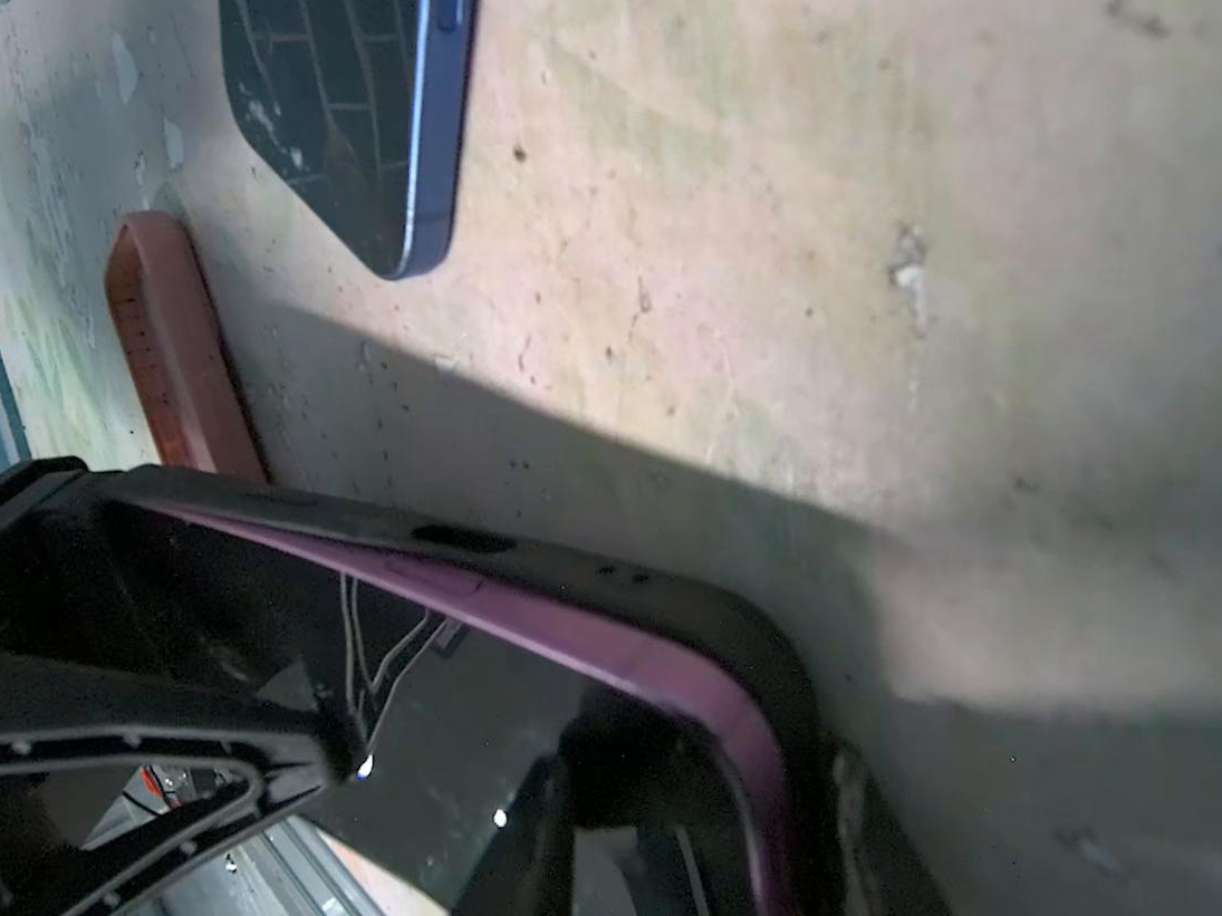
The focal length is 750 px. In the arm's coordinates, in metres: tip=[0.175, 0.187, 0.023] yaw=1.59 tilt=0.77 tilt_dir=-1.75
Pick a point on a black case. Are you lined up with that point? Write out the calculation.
Black case: at (637, 574)
Spot straight below the gripper: (676, 789)
Gap right in the image ~ -0.015 m
Gap up in the image ~ 0.018 m
Image right, in the arm's axes = (cos(yaw), sin(yaw)) = (cos(1.59), sin(1.59)) = (-0.019, 1.000)
Image up, in the arm's axes = (-sin(yaw), cos(yaw)) = (-1.000, -0.019)
Move = gap right * image right + gap up * image up = -0.015 * (-0.019, 1.000) + 0.018 * (-1.000, -0.019) = (-0.018, -0.015) m
Goal = tip + move = (0.175, 0.187) + (-0.018, -0.015) = (0.157, 0.172) m
Distance to move = sqrt((-0.018)**2 + (-0.015)**2) = 0.023 m
Lined up (within 0.02 m)? 0.023 >= 0.02, so no
